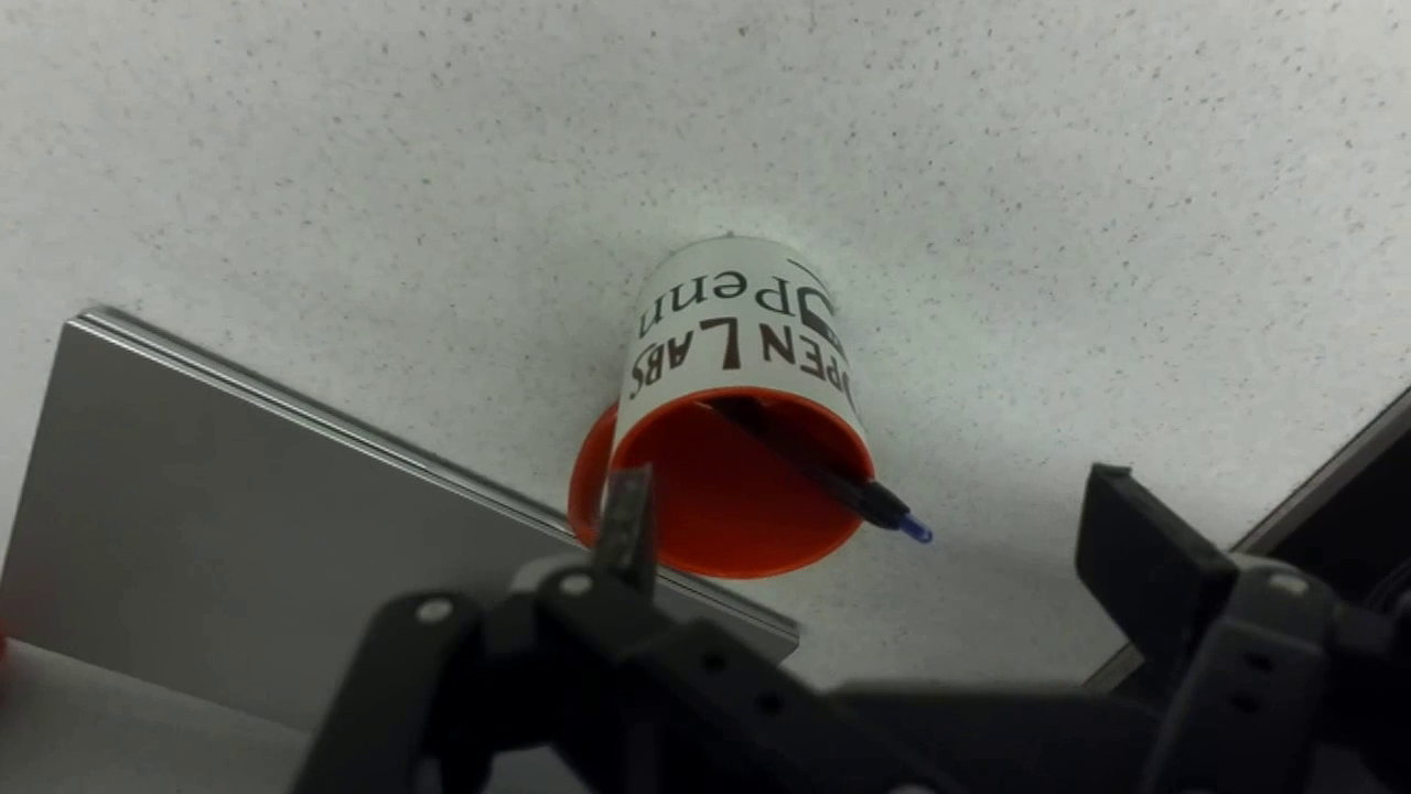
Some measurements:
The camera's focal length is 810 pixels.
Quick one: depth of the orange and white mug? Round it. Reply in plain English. The range from the camera to the orange and white mug is 26 centimetres.
